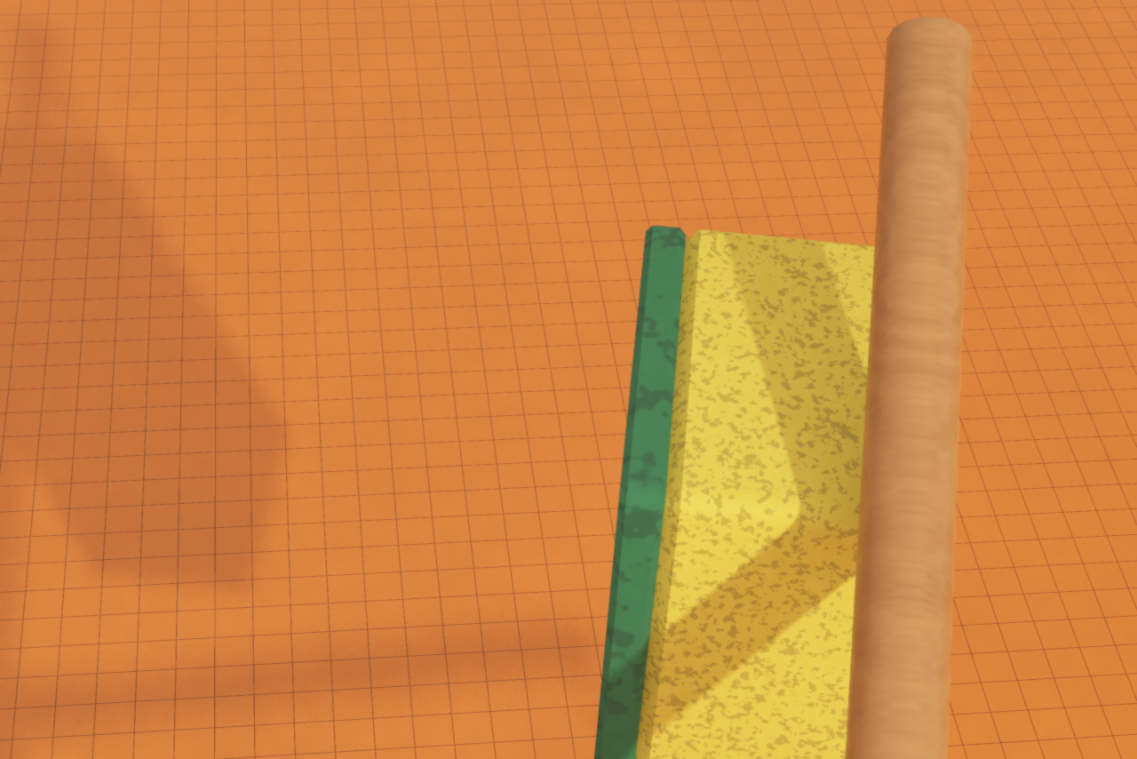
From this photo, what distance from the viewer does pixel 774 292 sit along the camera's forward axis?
1.021 feet

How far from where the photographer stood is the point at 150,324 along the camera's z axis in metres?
0.68

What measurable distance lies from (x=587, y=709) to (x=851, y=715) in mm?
319

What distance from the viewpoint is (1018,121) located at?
78.0cm

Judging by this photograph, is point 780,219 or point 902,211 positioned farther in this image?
point 780,219

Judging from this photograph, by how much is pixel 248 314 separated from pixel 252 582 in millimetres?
113

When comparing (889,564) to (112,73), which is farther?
(112,73)

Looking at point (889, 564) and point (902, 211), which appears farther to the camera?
point (902, 211)

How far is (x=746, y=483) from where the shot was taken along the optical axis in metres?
0.28

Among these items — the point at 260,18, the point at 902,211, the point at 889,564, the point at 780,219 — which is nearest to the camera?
the point at 889,564

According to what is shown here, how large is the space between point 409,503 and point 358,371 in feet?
0.19

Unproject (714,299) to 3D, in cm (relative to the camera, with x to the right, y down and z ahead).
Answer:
(2.1, -1.1, 30.9)

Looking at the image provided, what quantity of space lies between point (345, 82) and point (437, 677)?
275 mm

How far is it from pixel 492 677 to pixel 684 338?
0.946 ft

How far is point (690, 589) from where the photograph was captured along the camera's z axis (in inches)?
11.41

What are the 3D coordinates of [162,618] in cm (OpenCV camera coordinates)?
(-10.9, 6.4, 58.7)

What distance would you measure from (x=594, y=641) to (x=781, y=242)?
0.28 m

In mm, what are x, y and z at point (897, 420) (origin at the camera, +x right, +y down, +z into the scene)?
(41, 5, 271)

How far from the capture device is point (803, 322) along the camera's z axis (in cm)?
30.7

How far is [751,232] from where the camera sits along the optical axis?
2.377ft

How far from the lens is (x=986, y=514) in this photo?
0.63m

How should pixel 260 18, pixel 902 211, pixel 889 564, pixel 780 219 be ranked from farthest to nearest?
pixel 260 18, pixel 780 219, pixel 902 211, pixel 889 564

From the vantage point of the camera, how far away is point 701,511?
280mm
